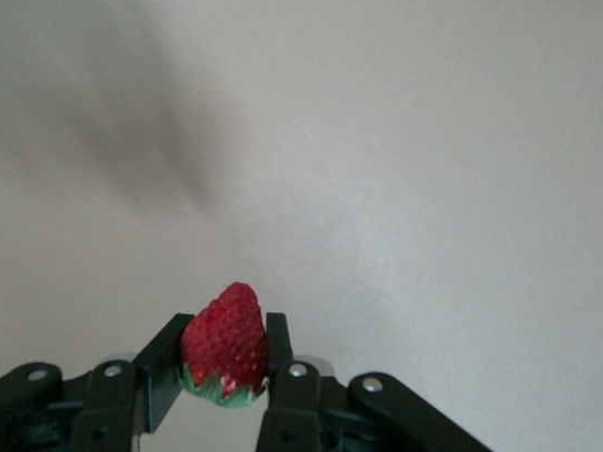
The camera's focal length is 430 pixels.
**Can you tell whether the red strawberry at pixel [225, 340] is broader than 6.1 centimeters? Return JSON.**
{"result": false}

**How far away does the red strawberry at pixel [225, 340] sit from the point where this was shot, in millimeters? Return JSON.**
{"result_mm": 129}

